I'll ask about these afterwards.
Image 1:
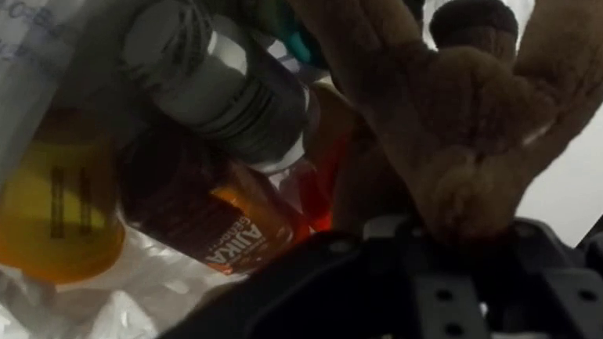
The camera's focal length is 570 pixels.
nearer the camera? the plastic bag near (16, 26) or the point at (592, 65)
point at (592, 65)
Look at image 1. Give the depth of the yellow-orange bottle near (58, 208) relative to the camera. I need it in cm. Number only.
22.2
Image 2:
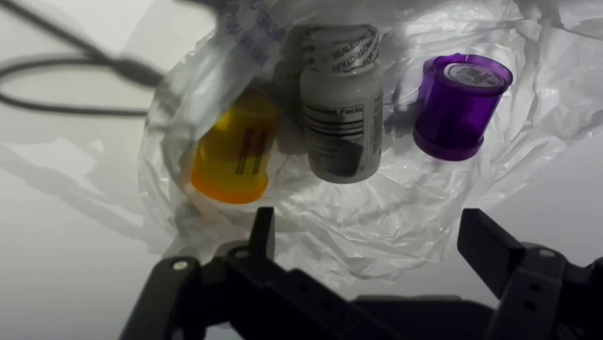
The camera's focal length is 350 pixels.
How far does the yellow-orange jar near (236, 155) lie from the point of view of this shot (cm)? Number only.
19.6
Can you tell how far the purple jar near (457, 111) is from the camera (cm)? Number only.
19.9
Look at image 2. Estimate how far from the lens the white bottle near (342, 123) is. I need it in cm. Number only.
18.3
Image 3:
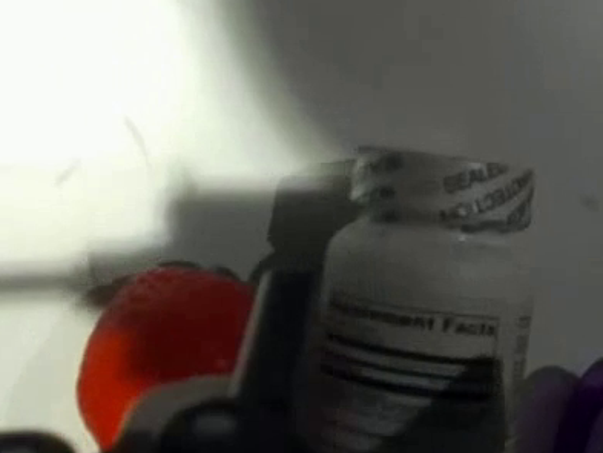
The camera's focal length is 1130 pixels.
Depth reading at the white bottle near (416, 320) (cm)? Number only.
20.2
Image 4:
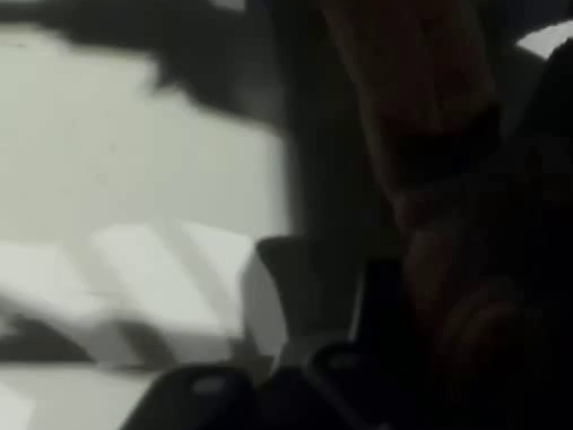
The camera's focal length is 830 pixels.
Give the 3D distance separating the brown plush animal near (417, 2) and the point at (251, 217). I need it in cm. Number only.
7.4
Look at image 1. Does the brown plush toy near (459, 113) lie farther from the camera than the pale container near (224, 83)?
nope
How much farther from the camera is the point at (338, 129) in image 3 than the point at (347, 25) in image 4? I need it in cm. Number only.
11.5
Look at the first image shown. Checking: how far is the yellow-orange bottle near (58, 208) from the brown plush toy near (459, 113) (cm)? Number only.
16.2
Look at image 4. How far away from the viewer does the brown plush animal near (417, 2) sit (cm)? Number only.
14.9
